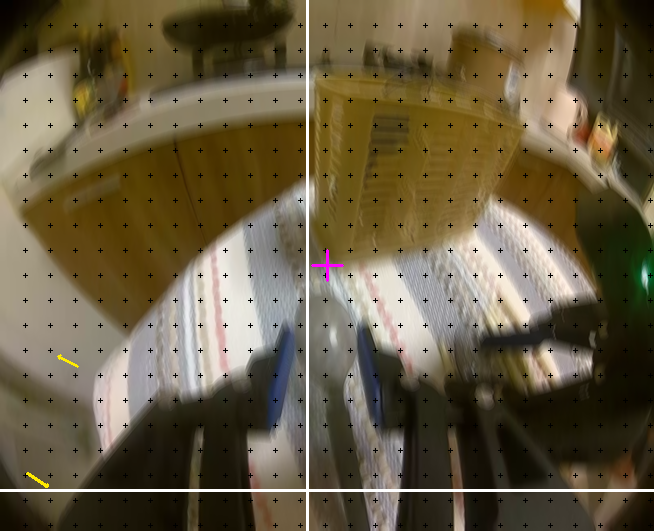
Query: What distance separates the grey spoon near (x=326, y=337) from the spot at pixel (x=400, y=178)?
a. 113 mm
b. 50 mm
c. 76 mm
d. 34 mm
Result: a
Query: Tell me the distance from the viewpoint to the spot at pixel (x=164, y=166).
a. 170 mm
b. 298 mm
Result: b
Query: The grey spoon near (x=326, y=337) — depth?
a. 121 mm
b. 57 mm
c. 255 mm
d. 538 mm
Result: a
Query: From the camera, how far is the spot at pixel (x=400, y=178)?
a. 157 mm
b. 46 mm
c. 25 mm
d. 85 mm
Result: a
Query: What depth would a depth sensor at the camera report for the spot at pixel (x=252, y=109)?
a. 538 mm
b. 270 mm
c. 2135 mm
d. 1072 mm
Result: b
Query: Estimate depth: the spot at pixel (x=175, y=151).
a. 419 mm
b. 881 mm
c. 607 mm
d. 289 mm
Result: d
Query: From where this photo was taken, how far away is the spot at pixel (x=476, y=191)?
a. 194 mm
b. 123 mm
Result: a
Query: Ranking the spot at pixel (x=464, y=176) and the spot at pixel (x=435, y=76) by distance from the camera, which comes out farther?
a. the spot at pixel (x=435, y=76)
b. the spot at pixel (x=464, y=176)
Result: a
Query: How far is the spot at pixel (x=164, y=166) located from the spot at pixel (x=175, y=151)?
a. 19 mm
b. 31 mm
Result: b
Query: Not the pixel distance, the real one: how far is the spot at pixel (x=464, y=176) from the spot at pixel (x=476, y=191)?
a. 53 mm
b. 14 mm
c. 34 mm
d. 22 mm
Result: c
